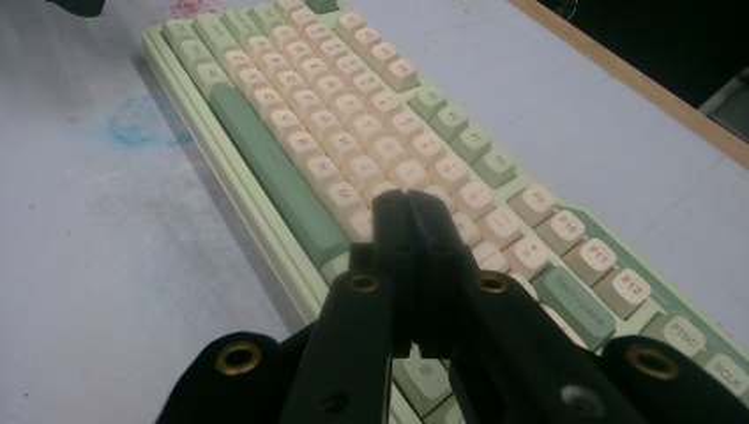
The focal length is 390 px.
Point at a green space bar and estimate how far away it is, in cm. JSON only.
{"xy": [318, 234], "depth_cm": 16.7}
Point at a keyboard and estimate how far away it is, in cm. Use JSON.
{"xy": [325, 128], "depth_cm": 20.4}
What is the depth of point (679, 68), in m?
1.344
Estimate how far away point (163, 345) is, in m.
0.154
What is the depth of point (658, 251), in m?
0.245
